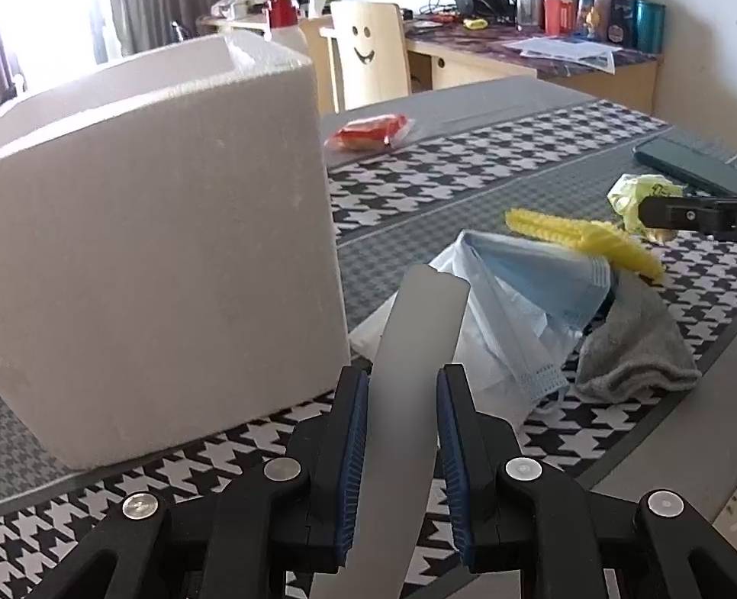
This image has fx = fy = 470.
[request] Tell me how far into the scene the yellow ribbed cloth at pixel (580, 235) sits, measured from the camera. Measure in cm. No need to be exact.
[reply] Estimated at 23 cm.
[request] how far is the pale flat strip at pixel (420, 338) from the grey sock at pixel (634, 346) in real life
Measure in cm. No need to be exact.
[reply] Best guess: 15 cm.
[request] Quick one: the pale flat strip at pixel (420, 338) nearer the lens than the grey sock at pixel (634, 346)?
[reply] Yes.
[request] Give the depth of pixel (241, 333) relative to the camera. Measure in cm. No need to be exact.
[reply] I'd say 20 cm.
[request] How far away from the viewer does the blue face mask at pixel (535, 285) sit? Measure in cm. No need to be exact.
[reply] Roughly 23 cm from the viewpoint.
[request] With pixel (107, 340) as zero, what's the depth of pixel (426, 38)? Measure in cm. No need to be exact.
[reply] That's about 89 cm.
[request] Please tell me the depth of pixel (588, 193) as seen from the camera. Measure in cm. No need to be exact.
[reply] About 38 cm.
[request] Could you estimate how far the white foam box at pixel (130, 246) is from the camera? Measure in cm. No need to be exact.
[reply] 15 cm.
